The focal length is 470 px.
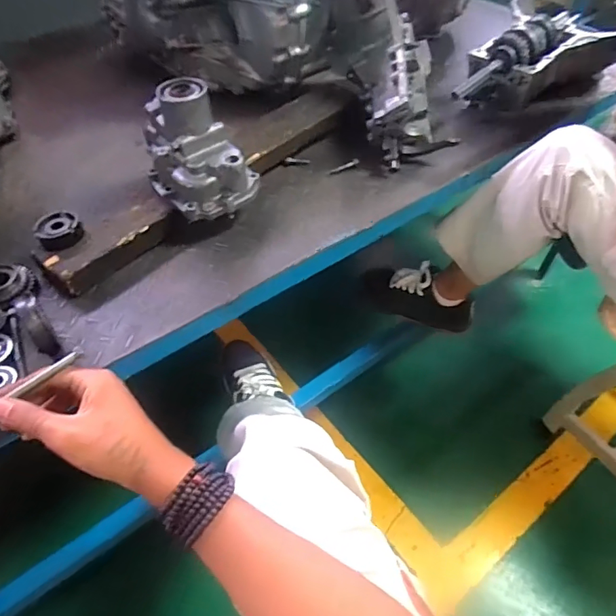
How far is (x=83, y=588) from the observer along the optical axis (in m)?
0.949

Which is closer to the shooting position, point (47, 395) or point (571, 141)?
point (47, 395)

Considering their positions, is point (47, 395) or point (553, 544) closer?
point (47, 395)

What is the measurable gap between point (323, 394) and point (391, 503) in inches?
12.62

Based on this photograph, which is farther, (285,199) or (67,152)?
(67,152)

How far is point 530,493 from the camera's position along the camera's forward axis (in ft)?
3.698

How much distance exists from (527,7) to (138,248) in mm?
1000

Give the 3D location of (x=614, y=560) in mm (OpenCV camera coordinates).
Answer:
(688, 567, 1052)

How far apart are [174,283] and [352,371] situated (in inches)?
22.44

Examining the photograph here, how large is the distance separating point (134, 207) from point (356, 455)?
807 mm

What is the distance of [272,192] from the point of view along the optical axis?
76.7 centimetres

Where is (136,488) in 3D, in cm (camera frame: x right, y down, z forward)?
(-13.5, 14.2, 36.7)

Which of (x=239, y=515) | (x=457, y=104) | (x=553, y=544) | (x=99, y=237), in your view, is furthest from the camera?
(x=553, y=544)

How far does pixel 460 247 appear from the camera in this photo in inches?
36.33

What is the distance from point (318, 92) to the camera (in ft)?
2.892

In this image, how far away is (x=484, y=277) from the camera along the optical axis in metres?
0.944

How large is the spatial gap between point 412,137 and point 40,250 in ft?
2.041

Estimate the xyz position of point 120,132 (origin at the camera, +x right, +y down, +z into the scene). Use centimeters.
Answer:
(-39.1, -36.6, 97.8)

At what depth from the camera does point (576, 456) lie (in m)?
1.151

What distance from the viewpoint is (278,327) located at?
1.232 metres

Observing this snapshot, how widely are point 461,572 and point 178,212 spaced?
3.200ft

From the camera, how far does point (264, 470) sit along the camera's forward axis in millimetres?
464

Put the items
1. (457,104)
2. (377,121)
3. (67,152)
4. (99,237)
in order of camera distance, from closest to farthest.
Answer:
(99,237)
(377,121)
(67,152)
(457,104)
